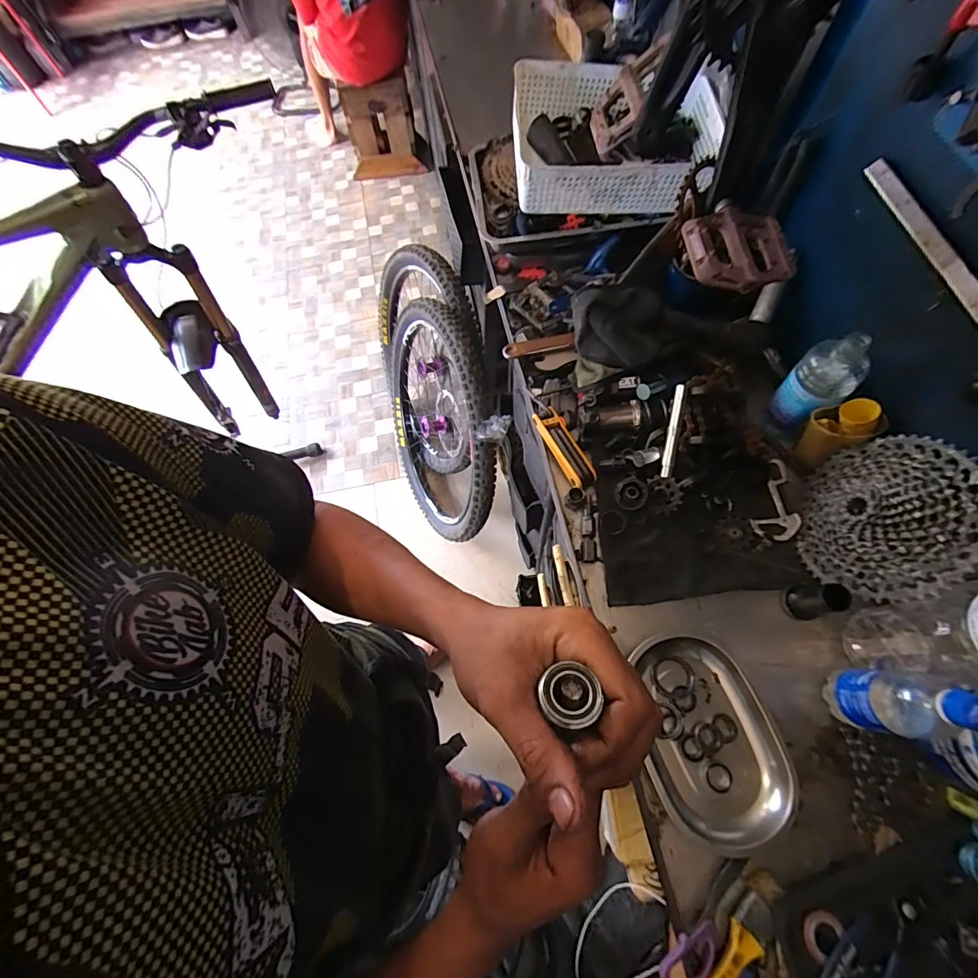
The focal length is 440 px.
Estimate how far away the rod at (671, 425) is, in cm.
61.4
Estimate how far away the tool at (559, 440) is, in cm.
66.0
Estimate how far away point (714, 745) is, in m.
0.492
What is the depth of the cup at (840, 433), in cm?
59.6
